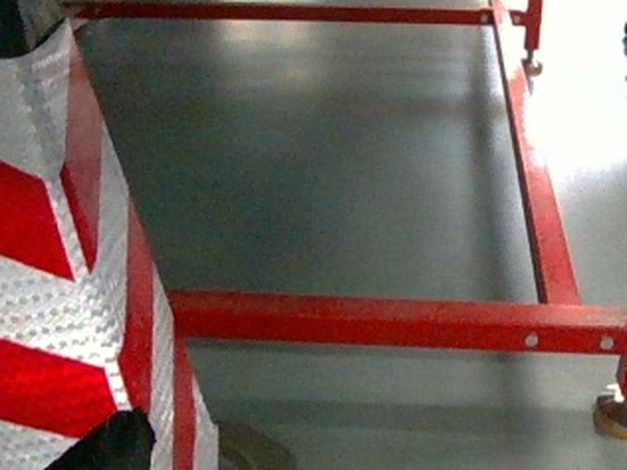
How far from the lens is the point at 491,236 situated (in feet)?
4.331

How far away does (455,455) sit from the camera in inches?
34.46

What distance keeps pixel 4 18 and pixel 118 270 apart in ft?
0.600

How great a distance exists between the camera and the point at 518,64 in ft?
5.451

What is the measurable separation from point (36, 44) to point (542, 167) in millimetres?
858

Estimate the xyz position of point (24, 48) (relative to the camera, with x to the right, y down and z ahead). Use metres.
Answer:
(-0.161, -0.104, 0.471)

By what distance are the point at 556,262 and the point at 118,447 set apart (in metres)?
0.924

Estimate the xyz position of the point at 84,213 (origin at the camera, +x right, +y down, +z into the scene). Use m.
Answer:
(-0.143, -0.013, 0.521)

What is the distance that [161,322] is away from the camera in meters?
0.649

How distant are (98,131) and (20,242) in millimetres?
106

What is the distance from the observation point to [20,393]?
542 millimetres

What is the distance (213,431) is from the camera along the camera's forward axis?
0.742 m

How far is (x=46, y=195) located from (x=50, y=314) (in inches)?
3.11

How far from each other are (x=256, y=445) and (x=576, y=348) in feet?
1.178

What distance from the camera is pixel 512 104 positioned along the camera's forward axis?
1.432m

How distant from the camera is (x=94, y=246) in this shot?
0.533m

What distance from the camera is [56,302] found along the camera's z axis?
1.701 feet

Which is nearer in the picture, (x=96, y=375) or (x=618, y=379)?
(x=96, y=375)

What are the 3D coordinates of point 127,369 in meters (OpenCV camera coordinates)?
(-0.126, 0.093, 0.560)
